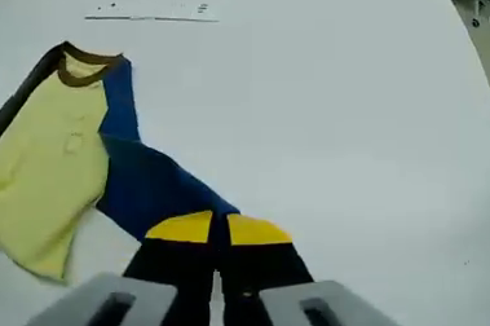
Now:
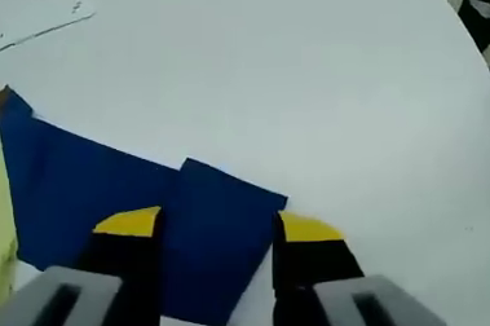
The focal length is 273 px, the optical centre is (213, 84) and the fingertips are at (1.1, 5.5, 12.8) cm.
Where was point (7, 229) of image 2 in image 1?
[92, 183]
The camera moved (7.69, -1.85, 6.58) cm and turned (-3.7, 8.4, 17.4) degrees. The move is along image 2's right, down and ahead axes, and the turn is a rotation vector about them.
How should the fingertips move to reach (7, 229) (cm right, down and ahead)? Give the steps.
Match in image 1: (92, 183)
Lens distortion: too large to triangulate
Depth by eye ≈ 18.4 cm
Right of the camera ≈ -20.5 cm
Down from the camera ≈ 14.4 cm
Offset = (right, down, depth) - fingertips = (-20.5, 14.4, 18.4) - (1.1, 5.5, 12.8) = (-21.6, 8.9, 5.6) cm
If I closed now, would that point be between the fingertips? no
